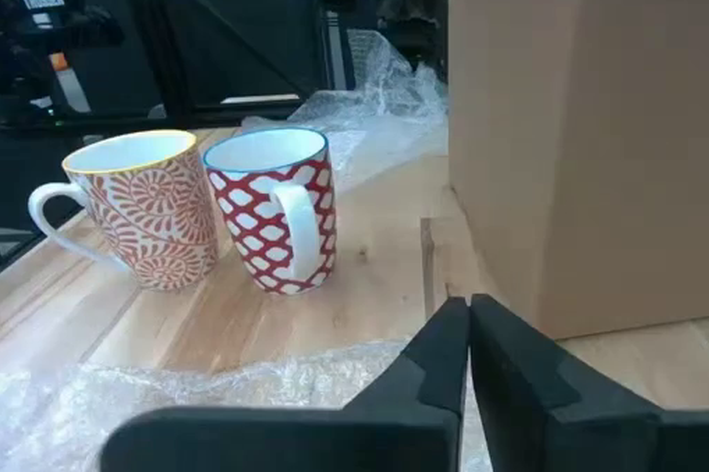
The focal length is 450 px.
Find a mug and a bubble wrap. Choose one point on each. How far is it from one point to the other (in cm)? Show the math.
Mug: at (137, 185), depth ≈ 29.8 cm
Bubble wrap: at (48, 414), depth ≈ 25.7 cm
Difference in the image plane ≈ 13.8 cm
Depth difference = 29.8 - 25.7 = 4.1 cm
Distance = sqrt(difference in the image plane^2 + depth difference^2) = sqrt(13.8^2 + 4.1^2) = 14.4 cm
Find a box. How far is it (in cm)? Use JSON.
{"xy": [658, 130], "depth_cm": 19.9}
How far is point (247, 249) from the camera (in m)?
0.32
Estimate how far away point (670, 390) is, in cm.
25.5
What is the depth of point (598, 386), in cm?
6.3
